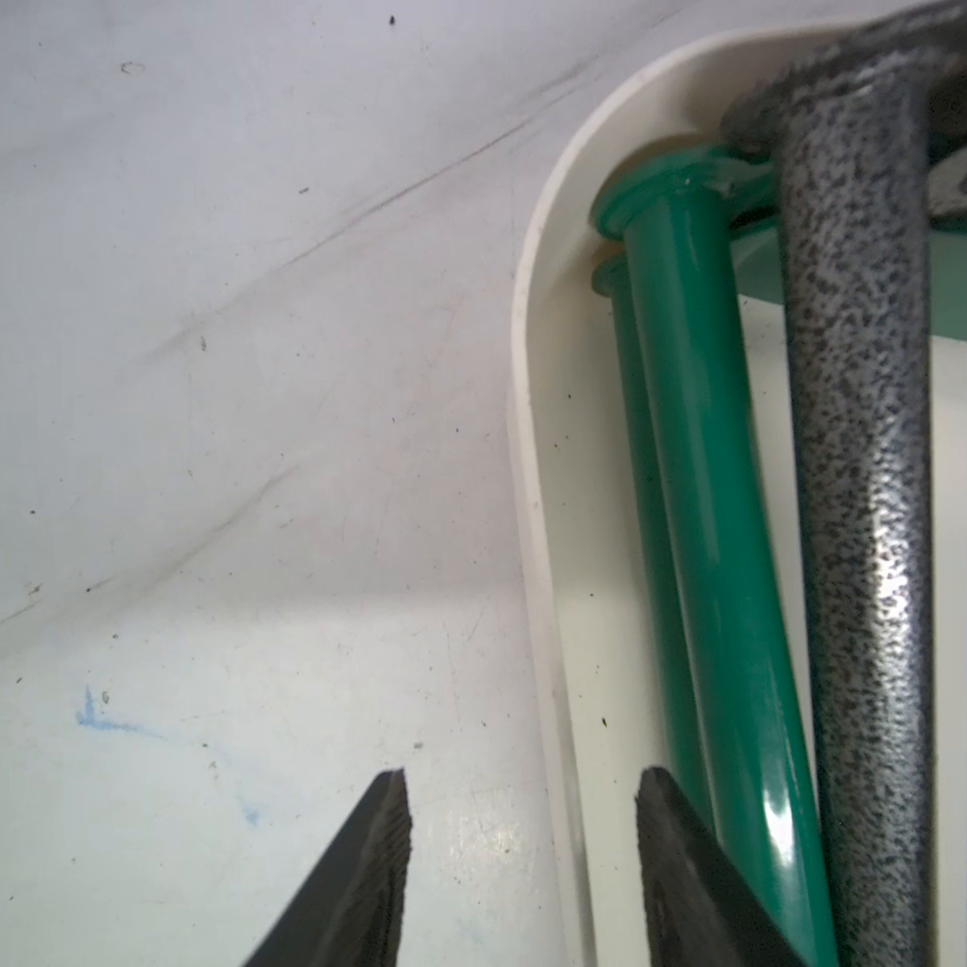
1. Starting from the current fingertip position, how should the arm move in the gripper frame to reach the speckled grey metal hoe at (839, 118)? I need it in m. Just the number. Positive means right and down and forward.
(0.055, -0.098, 0.041)
